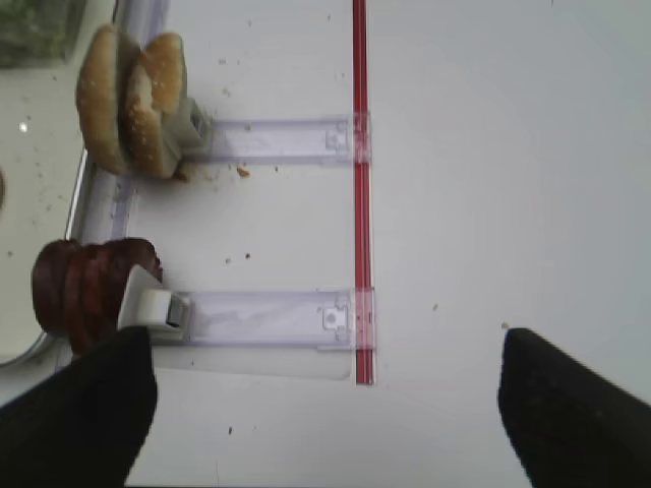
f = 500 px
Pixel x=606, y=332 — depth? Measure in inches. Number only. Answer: 12
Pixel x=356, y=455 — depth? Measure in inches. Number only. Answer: 11
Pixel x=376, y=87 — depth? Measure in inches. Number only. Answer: 15
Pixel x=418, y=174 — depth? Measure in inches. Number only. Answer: 14
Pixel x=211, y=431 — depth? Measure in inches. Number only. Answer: 11
